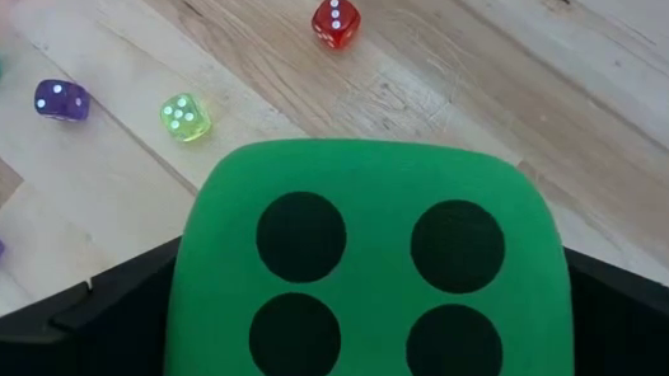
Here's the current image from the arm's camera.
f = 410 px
Depth of point column 667, row 154 from the viewer?
1) 257 millimeters 2) 153 millimeters 3) 431 millimeters 4) 724 millimeters
2) 153 millimeters
Can you tell how far point column 581, row 141 is from the camera?
1) 623 millimeters 2) 310 millimeters 3) 154 millimeters
3) 154 millimeters
What's the distance from my viewpoint to point column 271, row 69?
1) 161 millimeters 2) 104 millimeters
1) 161 millimeters
Q: distance between point column 233, row 230 and point column 37, row 186?
1) 893 millimeters 2) 137 millimeters 3) 256 millimeters 4) 479 millimeters
2) 137 millimeters
Is point column 37, row 186 at a shallower depth than point column 602, row 297?
1) Yes 2) No
2) No
How far away does point column 233, row 230 sit from the point where this was shot?
1) 33 millimeters 2) 72 millimeters
2) 72 millimeters
Could you estimate how far point column 441, row 52 is from the camera?
1) 300 millimeters 2) 159 millimeters 3) 1076 millimeters 4) 569 millimeters
2) 159 millimeters
